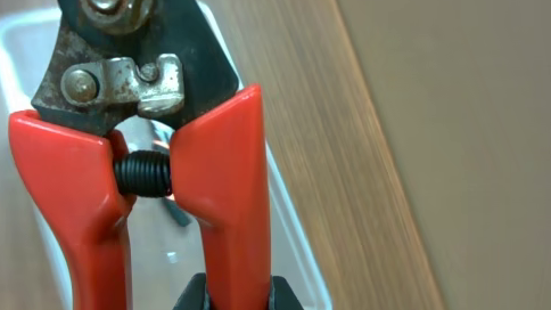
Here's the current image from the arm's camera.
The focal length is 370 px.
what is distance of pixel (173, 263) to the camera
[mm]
356 mm
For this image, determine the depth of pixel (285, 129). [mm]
462 mm
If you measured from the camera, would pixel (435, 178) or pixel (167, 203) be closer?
pixel (167, 203)
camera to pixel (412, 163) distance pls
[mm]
512 mm
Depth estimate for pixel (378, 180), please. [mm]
502 mm
